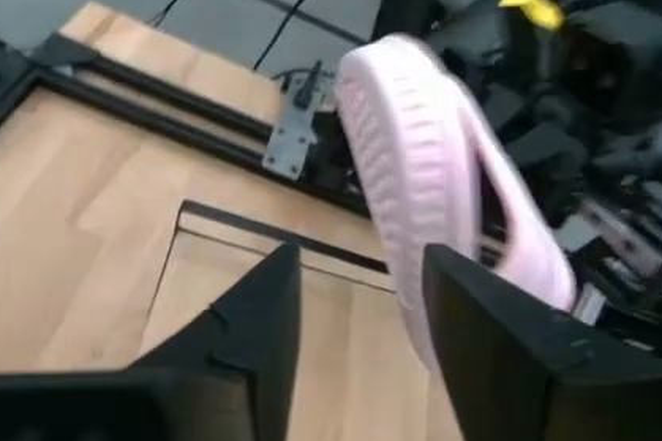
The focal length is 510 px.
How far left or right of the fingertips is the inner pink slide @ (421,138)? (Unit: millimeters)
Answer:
20 millimeters to the right
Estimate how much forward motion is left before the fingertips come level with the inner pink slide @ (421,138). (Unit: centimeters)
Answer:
About 5.3 centimeters
